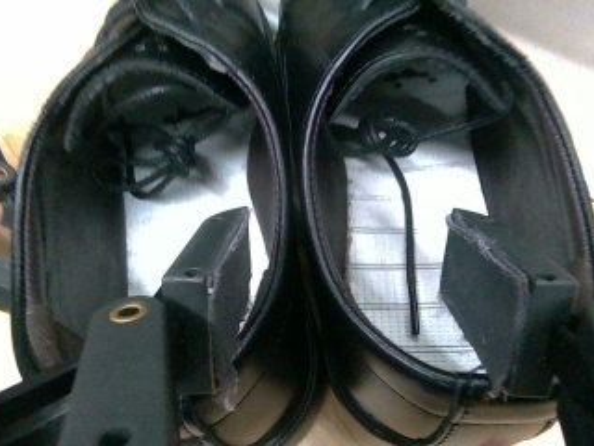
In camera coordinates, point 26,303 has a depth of 11.8 cm.
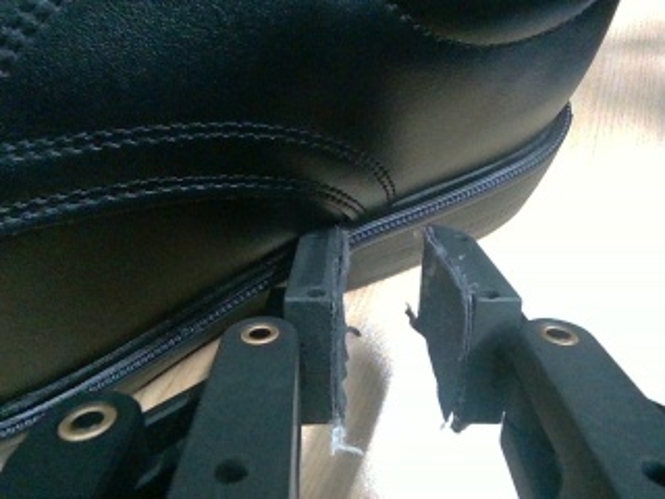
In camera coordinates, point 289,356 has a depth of 6.7 cm.
